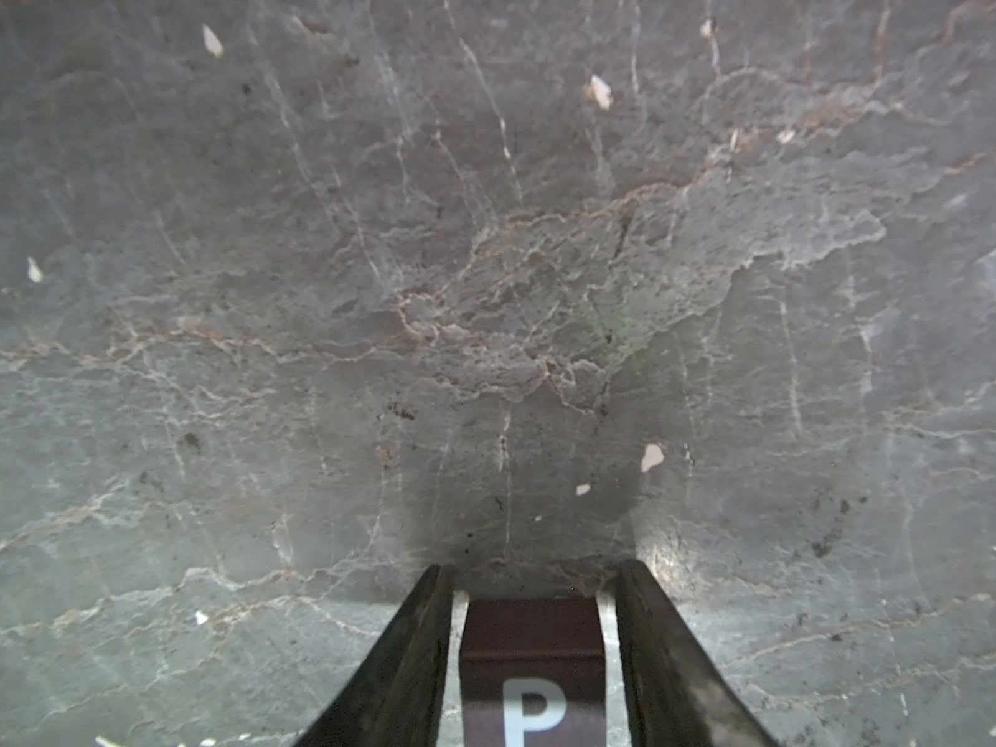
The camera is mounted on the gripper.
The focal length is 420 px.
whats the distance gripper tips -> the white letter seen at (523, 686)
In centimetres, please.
roughly 1.7 cm

